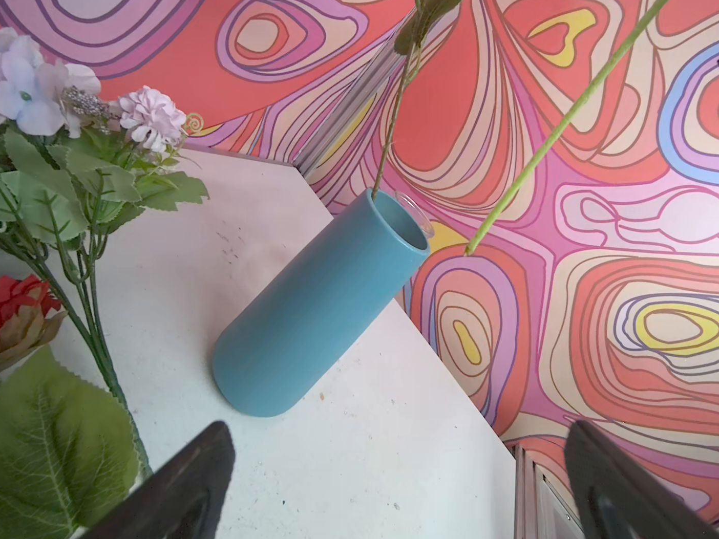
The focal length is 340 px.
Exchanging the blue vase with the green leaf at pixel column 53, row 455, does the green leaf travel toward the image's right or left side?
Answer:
right
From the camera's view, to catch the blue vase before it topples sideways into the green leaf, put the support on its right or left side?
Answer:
left
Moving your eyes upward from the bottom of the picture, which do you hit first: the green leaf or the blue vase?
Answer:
the green leaf
